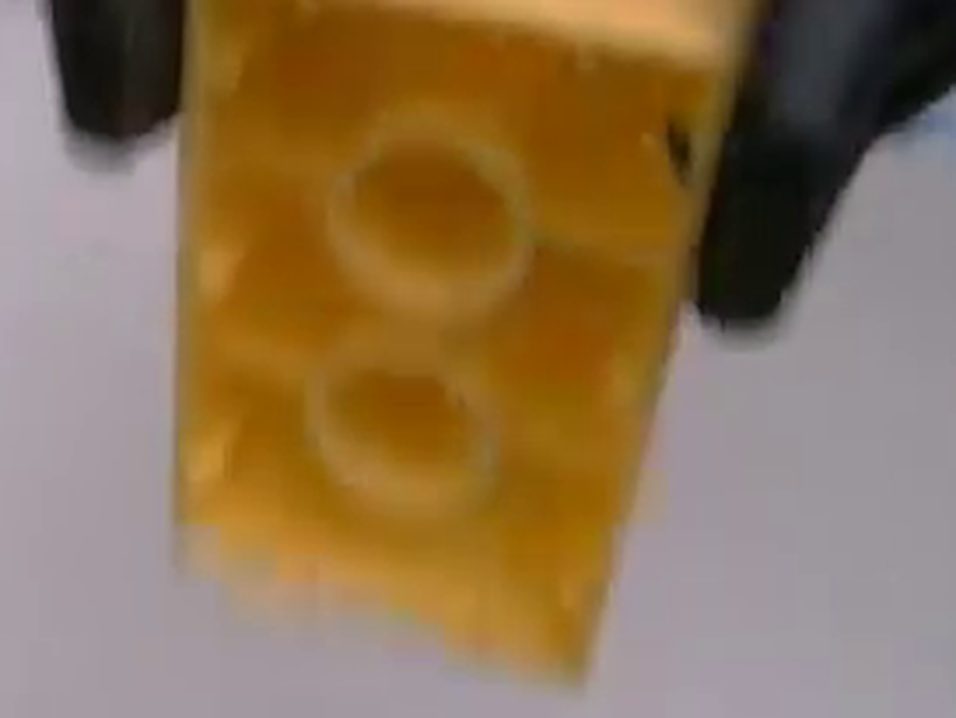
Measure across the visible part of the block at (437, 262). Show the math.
True size ≈ 2.8 cm
Edge pixels: (185, 206), (677, 317)
Size in the image = √((677 - 185)² + (317 - 206)²) = 504 px
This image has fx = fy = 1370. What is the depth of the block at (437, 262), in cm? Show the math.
Depth = focal length × true size / size in the image = 1370 × 2.8 / 504 = 7.6 cm
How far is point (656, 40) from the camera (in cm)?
6.6
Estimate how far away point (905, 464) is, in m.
0.397
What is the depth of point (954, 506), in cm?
38.9
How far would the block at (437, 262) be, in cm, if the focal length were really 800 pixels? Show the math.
Depth = focal length × true size / size in the image = 800 × 2.8 / 504 = 4.4 cm
